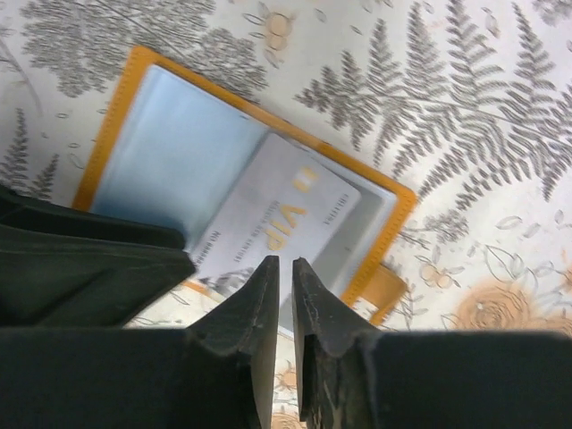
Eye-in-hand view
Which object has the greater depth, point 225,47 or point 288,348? point 288,348
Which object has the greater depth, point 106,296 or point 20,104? point 20,104
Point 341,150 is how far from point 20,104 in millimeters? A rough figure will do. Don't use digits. one hundred sixty-six millimetres
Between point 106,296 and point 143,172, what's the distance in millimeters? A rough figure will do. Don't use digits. sixty-eight millimetres
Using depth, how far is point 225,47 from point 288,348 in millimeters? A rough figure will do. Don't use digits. one hundred sixty-six millimetres
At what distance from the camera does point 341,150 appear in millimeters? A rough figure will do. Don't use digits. one hundred ninety-eight millimetres
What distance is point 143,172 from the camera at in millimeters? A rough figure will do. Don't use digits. two hundred two millimetres
